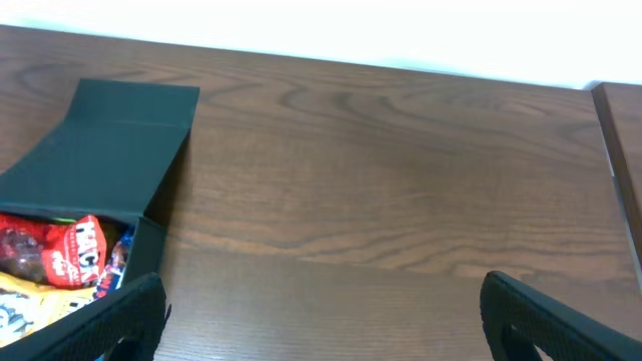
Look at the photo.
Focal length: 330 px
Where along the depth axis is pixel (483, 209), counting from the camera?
About 0.500 metres.
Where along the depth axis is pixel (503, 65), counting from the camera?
About 0.573 metres.
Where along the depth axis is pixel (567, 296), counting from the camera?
About 0.460 metres.
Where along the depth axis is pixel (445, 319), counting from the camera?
About 0.442 metres.
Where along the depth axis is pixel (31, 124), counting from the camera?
About 0.511 metres.
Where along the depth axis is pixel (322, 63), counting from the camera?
About 0.580 metres.
